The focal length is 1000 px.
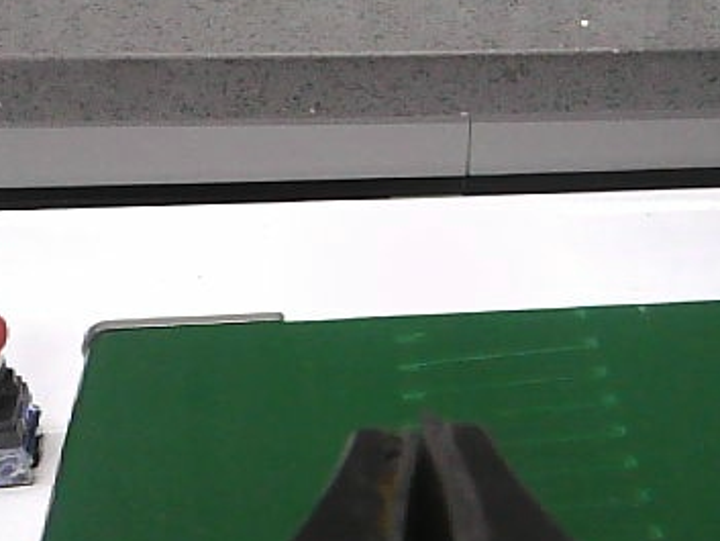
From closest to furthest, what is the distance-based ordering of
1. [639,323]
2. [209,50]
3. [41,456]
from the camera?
[639,323]
[41,456]
[209,50]

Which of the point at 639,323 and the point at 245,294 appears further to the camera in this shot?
the point at 245,294

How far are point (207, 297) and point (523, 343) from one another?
0.653 feet

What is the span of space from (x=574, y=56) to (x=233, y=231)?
21.3 centimetres

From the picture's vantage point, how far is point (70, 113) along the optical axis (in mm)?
559

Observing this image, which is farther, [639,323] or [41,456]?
[41,456]

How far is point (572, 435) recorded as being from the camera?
0.357 m

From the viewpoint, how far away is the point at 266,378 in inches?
15.15

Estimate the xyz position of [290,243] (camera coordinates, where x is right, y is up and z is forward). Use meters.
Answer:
(-0.039, 0.015, 0.563)

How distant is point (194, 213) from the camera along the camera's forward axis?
588mm

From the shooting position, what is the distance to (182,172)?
59.0 cm

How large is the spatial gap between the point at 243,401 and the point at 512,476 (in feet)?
0.927

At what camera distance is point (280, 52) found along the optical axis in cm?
53.7

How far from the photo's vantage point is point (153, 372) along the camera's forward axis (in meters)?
0.388

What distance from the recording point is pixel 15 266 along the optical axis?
1.816 feet

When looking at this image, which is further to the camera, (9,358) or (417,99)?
(417,99)

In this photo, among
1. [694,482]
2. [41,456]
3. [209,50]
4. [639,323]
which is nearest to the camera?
[694,482]

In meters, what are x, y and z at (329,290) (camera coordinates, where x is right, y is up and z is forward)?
(-0.016, -0.011, 0.530)

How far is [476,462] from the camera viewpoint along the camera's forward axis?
103 mm

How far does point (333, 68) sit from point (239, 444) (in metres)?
0.248

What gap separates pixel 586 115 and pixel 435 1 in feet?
0.363

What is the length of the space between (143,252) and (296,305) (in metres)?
0.099

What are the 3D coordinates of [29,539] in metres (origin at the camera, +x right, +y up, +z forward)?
(-0.134, -0.109, 0.417)
